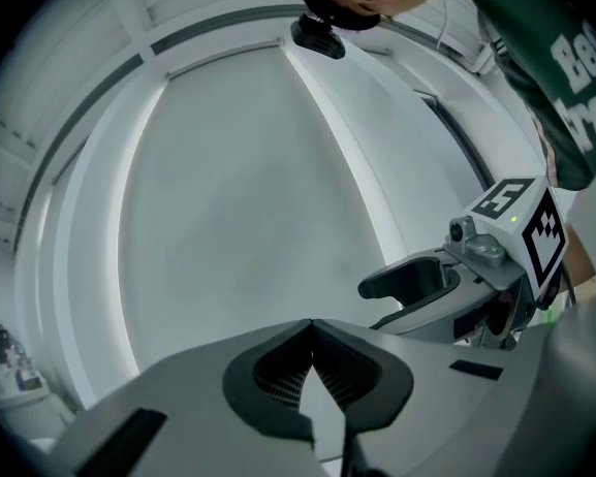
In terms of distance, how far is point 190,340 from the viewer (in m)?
0.31

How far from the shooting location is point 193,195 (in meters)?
0.37

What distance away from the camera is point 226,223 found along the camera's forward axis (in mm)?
354

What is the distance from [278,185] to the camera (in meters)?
0.37

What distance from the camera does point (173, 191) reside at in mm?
379

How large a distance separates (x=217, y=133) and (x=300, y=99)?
295 mm

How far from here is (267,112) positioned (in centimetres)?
42.5

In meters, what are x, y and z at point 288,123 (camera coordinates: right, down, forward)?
(-0.032, -0.344, 0.409)

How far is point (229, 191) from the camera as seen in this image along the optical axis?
0.37m

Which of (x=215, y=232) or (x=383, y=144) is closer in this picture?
(x=383, y=144)

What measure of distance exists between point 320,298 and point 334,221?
0.572 feet

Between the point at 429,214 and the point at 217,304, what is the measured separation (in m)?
0.46

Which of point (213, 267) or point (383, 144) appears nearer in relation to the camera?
point (383, 144)

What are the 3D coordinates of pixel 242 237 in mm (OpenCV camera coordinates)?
(-127, -2, 346)

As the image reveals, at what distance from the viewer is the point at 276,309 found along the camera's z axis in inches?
12.66

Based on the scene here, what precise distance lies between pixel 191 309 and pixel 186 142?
50.7 cm

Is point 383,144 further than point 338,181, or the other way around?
point 338,181

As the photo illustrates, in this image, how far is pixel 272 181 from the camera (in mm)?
370

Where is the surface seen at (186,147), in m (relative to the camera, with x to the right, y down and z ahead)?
(-0.364, -0.297, 0.412)

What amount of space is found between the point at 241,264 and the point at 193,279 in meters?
0.13

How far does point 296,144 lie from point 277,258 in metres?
0.31
